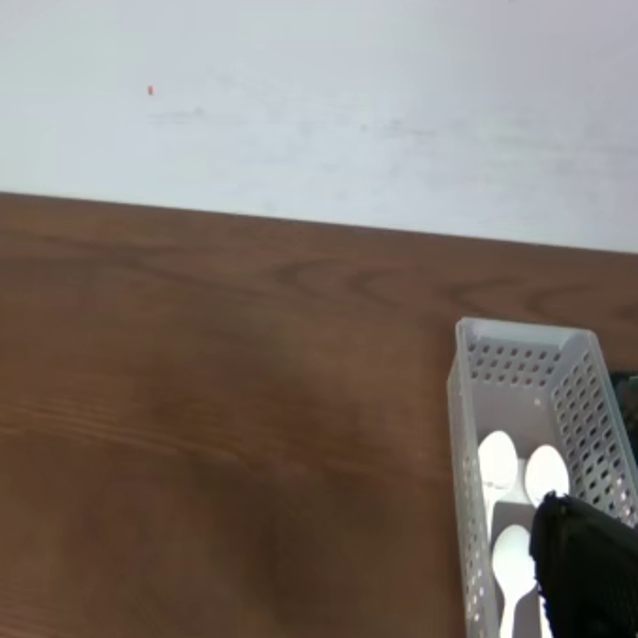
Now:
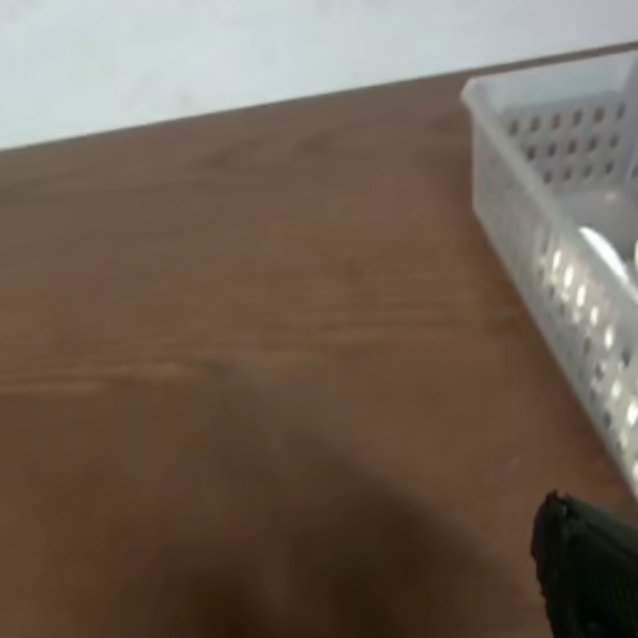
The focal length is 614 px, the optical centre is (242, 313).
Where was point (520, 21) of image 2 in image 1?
[536, 218]
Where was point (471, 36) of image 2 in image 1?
[496, 218]
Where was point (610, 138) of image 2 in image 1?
[547, 368]
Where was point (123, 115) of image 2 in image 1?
[219, 203]
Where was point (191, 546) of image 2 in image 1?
[220, 579]
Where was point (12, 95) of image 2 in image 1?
[139, 171]
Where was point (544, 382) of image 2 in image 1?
[444, 532]
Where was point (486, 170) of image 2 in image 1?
[456, 378]
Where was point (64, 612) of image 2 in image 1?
[146, 599]
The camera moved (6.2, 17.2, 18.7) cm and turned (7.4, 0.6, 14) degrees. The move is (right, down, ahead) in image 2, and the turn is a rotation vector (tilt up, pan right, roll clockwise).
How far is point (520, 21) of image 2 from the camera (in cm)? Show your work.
Same point in image 1: (536, 218)
Lens distortion: small
Without the rotation = (536, 218) rotated by (-7.4, -0.6, -14) degrees = (501, 232)
Parallax in y = 232 - 21 = 211 px
Pixels from centre = 232 - 313 = -81 px
Depth = (focal length * move down - pixels from centre * move ahead) / parallax = (614 * 17.2 - (-81) * 18.7) / 211 = (10560.8 - (-1514.7)) / 211 = 12075.5 / 211 = 57.2 cm
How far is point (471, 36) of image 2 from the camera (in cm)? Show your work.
Same point in image 1: (496, 218)
Lens distortion: small
Without the rotation = (496, 218) rotated by (-7.4, -0.6, -14) degrees = (464, 241)
Parallax in y = 241 - 36 = 205 px
Pixels from centre = 241 - 313 = -72 px
Depth = (focal length * move down - pixels from centre * move ahead) / parallax = (614 * 17.2 - (-72) * 18.7) / 205 = (10560.8 - (-1346.4)) / 205 = 11907.2 / 205 = 58.1 cm
